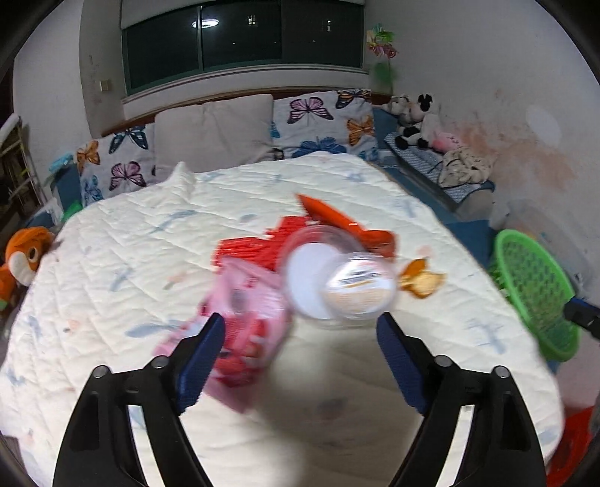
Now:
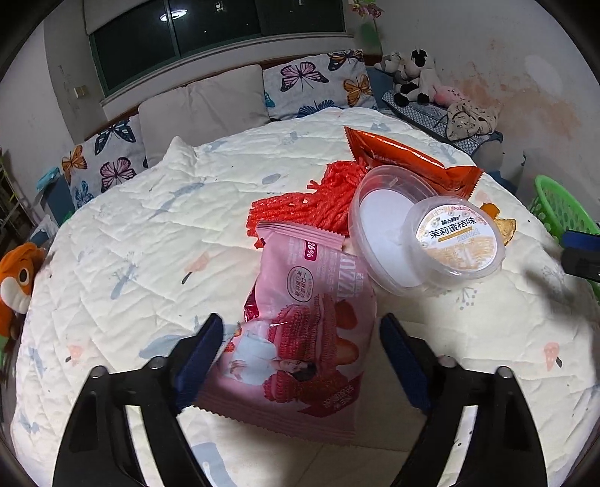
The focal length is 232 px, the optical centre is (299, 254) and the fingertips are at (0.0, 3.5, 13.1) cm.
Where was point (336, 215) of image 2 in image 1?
[275, 259]
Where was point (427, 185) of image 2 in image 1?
[353, 242]
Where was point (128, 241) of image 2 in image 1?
[130, 248]
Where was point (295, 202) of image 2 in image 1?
[251, 244]
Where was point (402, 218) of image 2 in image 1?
[322, 267]
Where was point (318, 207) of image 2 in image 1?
[265, 250]
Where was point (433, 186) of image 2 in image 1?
[360, 243]
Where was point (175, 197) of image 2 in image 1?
[171, 219]
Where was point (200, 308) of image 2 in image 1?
[174, 308]
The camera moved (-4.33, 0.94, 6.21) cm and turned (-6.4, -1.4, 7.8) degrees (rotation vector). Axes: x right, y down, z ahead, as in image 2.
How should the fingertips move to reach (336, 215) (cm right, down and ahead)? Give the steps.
Same point in image 1: (275, 259)
Lens distortion: small
With the camera's turn undone = (275, 259) rotated by (6.4, 1.4, -7.8) degrees = (280, 236)
Parallax in x = 280 - 336 = -56 px
Pixels from centre = 280 - 299 = -19 px
Depth = (focal length · move right - pixels from centre · move ahead) / parallax = (232 · (-4.33) - (-19) · 6.21) / (-56) = (-1004.56 - (-117.99)) / (-56) = -886.57 / (-56) = 15.8 cm
Right of the camera = (x - centre x) · depth / focal length = (336 - 299) · 15.8 / 232 = 2.5 cm
Down from the camera = (y - centre y) · depth / focal length = (215 - 254) · 15.8 / 232 = -2.7 cm
Offset = (right, down, depth) - fingertips = (2.5, -2.7, 15.8) - (0.0, 3.5, 13.1) = (2.5, -6.2, 2.7) cm
Between the fingers? no
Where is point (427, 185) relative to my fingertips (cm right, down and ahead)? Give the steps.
Same point in image 1: (353, 242)
Lens distortion: too large to triangulate
Depth ≈ 14.7 cm
Right of the camera ≈ 9.4 cm
Down from the camera ≈ -5.1 cm
Offset = (right, down, depth) - fingertips = (9.4, -5.1, 14.7) - (0.0, 3.5, 13.1) = (9.4, -8.6, 1.6) cm
Between the fingers? no
